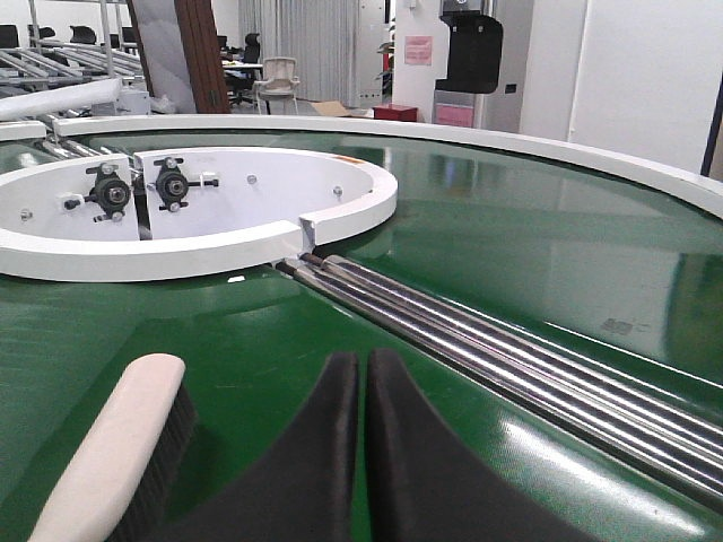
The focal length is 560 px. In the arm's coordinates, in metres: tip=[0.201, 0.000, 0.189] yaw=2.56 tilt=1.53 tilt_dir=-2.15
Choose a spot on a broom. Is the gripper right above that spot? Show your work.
Broom: at (113, 452)
Spot straight below the gripper: (361, 393)
Offset right in the image ≈ -0.115 m
Offset up in the image ≈ 0.115 m (as if seen from straight overhead; perspective puts the point's pixel below the landing spot)
Image right, in the arm's axes = (cos(yaw), sin(yaw)) = (cos(2.56), sin(2.56)) = (-0.836, 0.549)
Image up, in the arm's axes = (-sin(yaw), cos(yaw)) = (-0.549, -0.836)
Move = offset right × image right + offset up × image up = -0.115 × (-0.836, 0.549) + 0.115 × (-0.549, -0.836) = (0.033, -0.159) m
New position = tip + move = (0.201, 0.000) + (0.033, -0.159) = (0.234, -0.159) m
Length of the move = √(0.033² + (-0.159)²) = 0.162 m
Lined up (within 0.02 m)? 0.162 ≥ 0.02, so no
